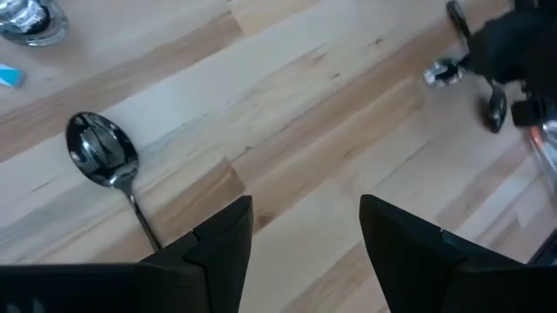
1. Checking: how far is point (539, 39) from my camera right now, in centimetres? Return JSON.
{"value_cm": 24.6}
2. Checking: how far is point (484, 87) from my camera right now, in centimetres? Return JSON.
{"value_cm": 40.9}
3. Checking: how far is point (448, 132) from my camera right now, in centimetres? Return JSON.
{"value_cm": 38.5}
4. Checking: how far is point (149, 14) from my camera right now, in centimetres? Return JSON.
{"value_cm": 25.6}
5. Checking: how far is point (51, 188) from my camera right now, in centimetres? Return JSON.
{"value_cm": 23.2}
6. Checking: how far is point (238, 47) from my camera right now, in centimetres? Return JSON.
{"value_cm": 28.5}
